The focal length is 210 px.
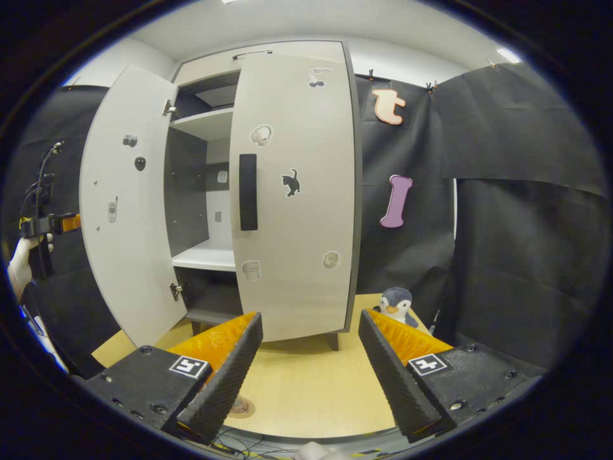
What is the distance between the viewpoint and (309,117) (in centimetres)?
36.0

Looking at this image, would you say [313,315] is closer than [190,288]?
Yes

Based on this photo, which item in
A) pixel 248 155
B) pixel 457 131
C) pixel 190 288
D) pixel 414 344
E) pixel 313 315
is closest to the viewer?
pixel 414 344

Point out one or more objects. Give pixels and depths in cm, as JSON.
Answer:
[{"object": "black cat sticker", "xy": [292, 183], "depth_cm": 38.5}]

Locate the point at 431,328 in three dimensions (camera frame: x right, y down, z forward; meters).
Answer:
(0.867, 0.757, 1.060)

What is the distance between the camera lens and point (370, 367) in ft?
1.469

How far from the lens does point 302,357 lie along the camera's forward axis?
0.515 m

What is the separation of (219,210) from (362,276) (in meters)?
0.827

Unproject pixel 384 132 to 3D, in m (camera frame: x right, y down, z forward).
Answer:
(0.416, -0.590, 0.920)

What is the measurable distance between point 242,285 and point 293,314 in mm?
145

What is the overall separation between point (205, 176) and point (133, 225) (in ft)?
1.434

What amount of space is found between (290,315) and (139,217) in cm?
44.8

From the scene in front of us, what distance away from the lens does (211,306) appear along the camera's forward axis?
0.606 m

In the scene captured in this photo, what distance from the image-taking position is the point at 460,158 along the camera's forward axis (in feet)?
2.528

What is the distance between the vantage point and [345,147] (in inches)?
15.26

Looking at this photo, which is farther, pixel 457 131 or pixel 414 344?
pixel 457 131

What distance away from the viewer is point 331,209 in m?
0.411

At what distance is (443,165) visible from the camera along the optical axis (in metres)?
0.909
